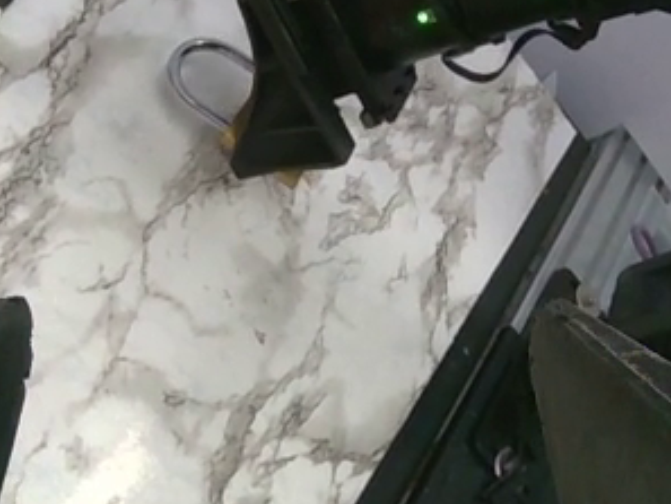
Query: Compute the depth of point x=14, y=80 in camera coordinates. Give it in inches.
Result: About 18.1 in.
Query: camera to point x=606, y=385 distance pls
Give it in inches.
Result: About 4.5 in.
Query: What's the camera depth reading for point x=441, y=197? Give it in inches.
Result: About 25.8 in.
